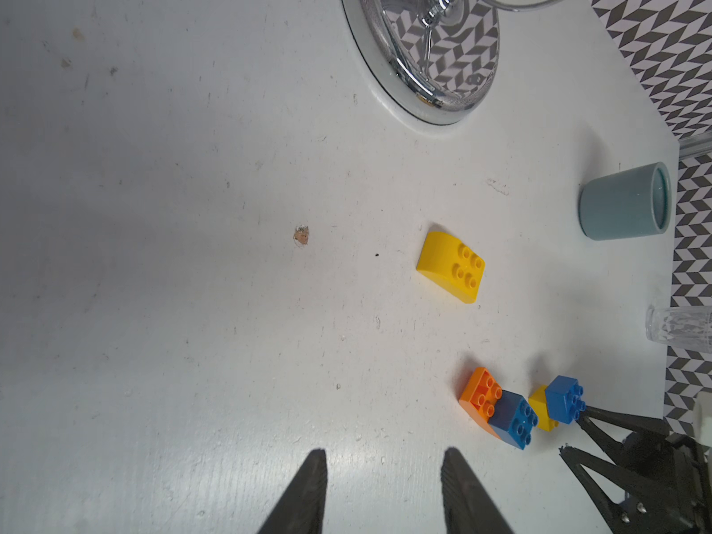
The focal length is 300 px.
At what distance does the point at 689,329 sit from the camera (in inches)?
18.53

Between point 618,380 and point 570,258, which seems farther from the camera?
point 618,380

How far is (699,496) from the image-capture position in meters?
0.229

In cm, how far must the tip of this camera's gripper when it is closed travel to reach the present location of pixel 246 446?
10.7

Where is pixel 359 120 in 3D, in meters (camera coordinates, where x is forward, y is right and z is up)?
(0.219, 0.004, 0.096)

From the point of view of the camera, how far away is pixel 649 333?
1.695 feet

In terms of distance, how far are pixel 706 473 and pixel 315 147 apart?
407mm

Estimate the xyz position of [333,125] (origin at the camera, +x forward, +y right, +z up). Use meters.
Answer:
(0.207, -0.014, 0.088)

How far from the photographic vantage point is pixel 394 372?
0.223 meters

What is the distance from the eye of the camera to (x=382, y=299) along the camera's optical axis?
8.66 inches

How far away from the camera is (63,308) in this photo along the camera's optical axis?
0.133 meters

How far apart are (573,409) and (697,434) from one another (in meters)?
0.091

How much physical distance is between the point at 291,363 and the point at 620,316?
52.2 centimetres

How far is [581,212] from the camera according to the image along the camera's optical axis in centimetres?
38.3

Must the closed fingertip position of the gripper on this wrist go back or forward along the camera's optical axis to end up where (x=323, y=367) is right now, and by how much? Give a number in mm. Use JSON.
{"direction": "forward", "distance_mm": 101}

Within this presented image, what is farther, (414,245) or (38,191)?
(414,245)

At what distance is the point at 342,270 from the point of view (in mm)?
205

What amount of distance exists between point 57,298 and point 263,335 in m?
0.089

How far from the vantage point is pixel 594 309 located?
40.2 cm

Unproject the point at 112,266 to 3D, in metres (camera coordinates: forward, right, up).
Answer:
(0.142, -0.112, -0.001)

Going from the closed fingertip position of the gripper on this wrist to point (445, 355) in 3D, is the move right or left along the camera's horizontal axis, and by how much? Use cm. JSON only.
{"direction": "right", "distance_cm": 7.4}

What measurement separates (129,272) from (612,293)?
1.870 ft

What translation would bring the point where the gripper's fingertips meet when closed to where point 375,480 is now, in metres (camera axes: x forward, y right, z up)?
(0.117, 0.011, -0.090)

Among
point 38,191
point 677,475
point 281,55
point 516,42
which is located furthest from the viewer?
point 516,42

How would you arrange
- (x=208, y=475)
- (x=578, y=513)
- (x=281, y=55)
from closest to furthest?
(x=208, y=475) < (x=281, y=55) < (x=578, y=513)

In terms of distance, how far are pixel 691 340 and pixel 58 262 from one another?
30.18 inches
